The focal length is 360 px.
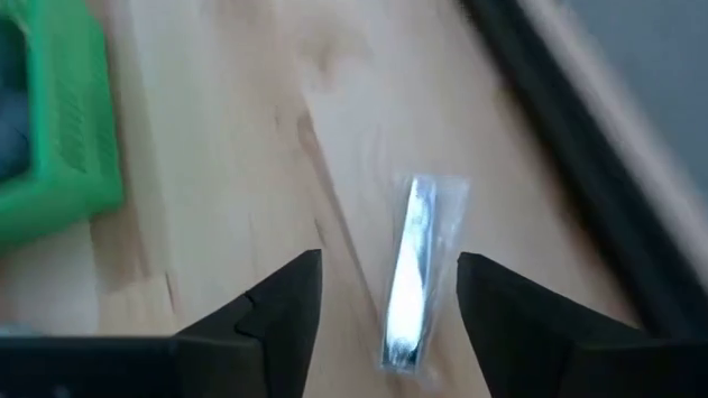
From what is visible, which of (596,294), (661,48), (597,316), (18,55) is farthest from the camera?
(18,55)

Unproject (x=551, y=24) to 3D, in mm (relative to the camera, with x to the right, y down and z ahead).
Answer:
(93, -83, 171)

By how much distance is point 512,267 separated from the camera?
15.3cm

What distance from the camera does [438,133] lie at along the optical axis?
17.6 cm

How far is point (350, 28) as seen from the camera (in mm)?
202

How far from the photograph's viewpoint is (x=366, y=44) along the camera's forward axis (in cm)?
19.7

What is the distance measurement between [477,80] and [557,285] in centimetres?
10.2

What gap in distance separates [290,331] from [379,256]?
93 mm

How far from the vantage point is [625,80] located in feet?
0.55

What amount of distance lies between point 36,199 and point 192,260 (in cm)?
6.6

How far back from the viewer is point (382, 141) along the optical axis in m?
0.18

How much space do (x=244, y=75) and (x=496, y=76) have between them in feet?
0.44

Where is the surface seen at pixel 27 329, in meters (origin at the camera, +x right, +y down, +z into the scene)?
(-0.161, 0.064, 0.179)

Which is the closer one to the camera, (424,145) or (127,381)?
(127,381)

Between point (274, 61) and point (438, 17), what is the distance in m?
0.09

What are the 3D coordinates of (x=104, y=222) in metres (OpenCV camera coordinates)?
(-0.133, 0.013, 0.193)

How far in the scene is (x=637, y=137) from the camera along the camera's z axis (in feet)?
0.51

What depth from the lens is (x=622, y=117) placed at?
15.7cm

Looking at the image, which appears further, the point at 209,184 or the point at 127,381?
the point at 209,184

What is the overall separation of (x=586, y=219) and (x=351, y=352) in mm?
115

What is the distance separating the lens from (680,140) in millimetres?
156

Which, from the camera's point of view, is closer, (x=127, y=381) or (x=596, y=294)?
(x=127, y=381)

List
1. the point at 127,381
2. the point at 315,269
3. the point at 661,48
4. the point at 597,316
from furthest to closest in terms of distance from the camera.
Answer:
the point at 661,48 > the point at 315,269 > the point at 597,316 > the point at 127,381
